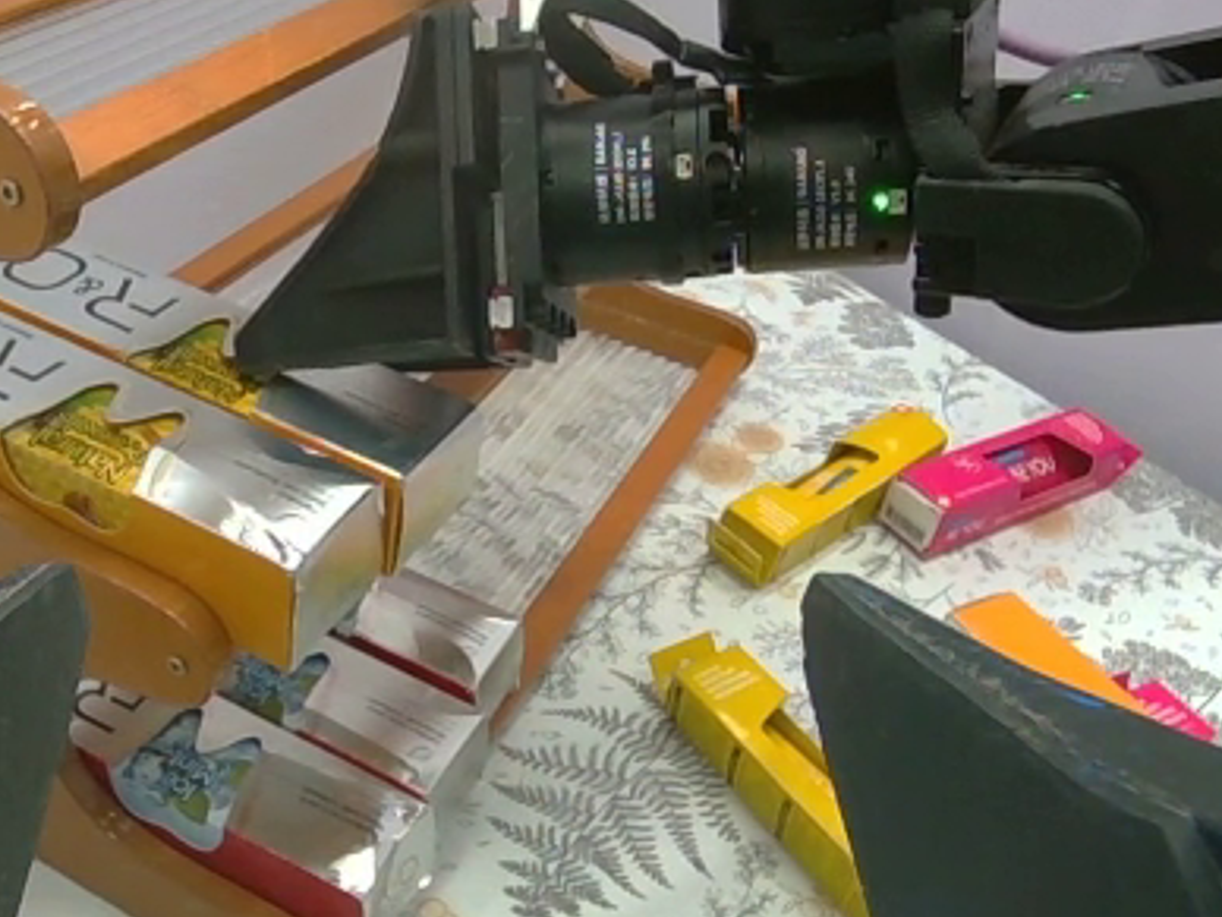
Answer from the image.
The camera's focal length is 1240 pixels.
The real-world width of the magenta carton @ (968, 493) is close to 47 mm.
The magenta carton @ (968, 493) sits 647 mm from the camera.
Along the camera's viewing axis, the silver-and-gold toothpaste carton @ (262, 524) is 334 mm out.
